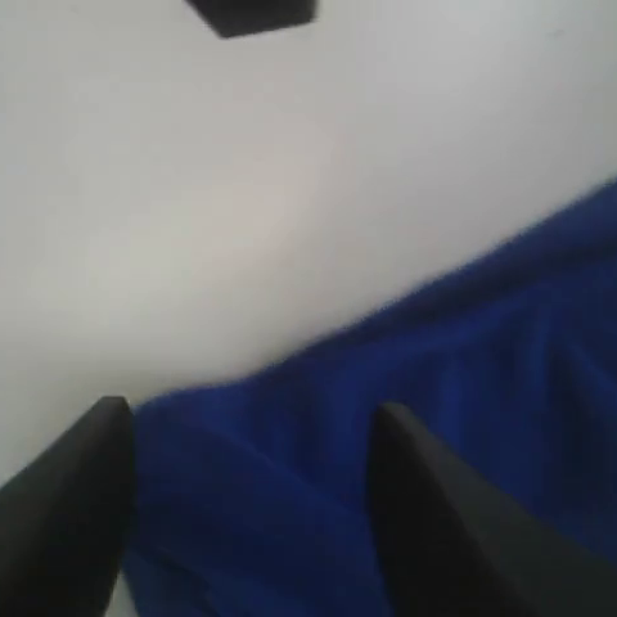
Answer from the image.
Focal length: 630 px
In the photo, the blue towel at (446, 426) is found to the right of the gripper.
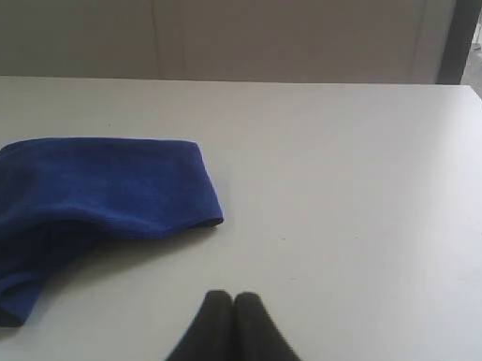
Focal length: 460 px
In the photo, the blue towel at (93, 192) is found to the left of the gripper.
